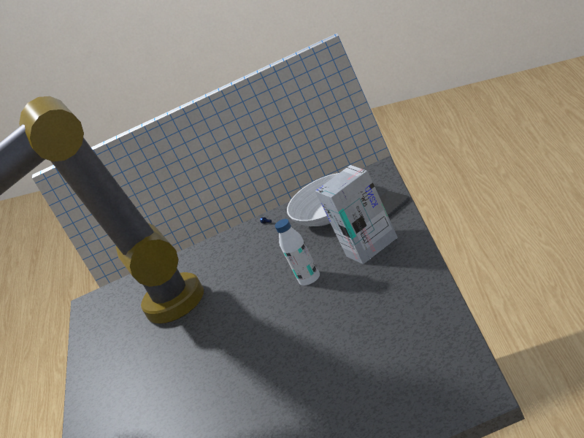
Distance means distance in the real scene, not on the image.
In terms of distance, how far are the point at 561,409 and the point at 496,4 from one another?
207.6 cm

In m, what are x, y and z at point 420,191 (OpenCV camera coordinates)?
(0.474, -0.101, 4.358)

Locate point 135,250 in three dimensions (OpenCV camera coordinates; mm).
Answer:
(-320, 65, 2403)

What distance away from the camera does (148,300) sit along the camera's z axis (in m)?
2.529

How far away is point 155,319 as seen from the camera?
2.491 metres

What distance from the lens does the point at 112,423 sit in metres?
2.264

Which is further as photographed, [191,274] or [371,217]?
[191,274]

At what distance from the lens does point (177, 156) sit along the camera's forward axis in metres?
2.963

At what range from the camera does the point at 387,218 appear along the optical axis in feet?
7.756

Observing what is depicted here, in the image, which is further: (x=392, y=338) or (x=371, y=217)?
(x=371, y=217)

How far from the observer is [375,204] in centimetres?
234.1

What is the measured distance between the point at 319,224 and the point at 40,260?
116.79 inches

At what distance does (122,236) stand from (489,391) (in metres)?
0.874

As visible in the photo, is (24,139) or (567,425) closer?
(24,139)

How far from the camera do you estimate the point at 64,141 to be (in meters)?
2.272

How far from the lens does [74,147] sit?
7.491 feet

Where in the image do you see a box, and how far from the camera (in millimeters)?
(356, 214), 2322 millimeters

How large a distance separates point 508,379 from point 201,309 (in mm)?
1174
